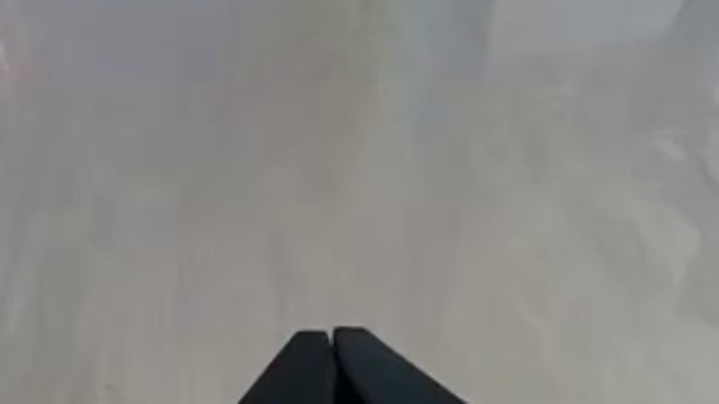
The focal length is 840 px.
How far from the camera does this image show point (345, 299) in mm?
238

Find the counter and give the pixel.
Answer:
[244,141]

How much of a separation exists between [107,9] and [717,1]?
9.54 inches

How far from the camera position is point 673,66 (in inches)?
12.59

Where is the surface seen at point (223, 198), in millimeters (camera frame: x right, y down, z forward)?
(-44, -1, 265)

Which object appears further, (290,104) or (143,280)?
(290,104)

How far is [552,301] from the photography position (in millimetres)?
241

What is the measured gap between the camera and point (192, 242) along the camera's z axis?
0.824ft

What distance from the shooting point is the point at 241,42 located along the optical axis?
12.88 inches

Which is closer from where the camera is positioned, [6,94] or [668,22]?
[6,94]

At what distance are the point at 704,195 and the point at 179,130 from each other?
16.8 cm

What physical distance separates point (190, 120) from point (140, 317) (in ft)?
0.29

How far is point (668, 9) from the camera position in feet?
1.14

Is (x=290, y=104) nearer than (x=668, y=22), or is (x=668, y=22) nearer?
(x=290, y=104)

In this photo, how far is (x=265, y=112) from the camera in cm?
29.6

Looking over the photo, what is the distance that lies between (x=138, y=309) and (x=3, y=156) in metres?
0.09

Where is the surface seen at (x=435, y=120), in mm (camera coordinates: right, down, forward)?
(24, -28, 295)

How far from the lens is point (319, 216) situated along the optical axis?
0.26 metres
